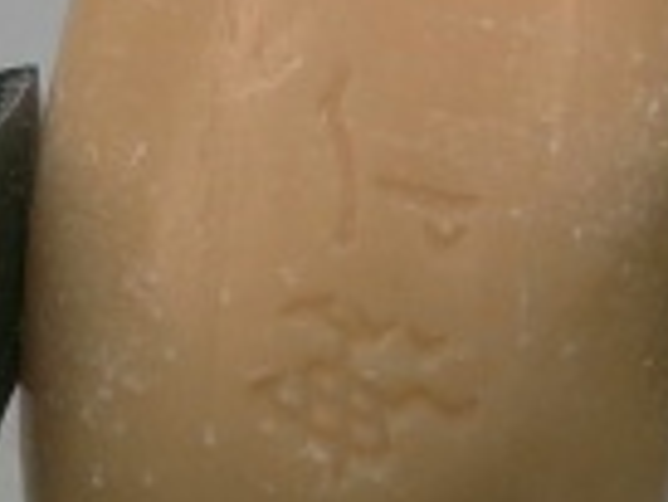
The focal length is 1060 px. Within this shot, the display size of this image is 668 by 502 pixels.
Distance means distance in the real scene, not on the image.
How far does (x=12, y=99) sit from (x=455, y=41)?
1.60 inches

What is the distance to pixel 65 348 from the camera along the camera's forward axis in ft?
0.272

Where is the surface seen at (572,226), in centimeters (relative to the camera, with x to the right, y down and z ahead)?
(1.8, -0.2, 8.1)

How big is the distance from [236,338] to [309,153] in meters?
0.014

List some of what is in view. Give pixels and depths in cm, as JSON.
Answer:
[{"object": "soap", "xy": [363, 246], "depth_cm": 7.7}]

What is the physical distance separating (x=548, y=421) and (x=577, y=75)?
0.026 metres

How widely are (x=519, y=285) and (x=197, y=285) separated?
0.077 ft

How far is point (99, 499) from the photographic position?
0.081 m

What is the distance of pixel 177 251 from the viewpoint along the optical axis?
78 millimetres

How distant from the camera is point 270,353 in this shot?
0.076 m

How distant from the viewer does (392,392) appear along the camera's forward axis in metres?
0.077

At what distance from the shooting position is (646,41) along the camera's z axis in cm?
8.6

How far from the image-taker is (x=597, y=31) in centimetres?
8.3

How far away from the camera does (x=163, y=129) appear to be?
7.9 cm

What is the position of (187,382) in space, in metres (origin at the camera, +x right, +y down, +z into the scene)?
(-0.011, 0.009, 0.077)
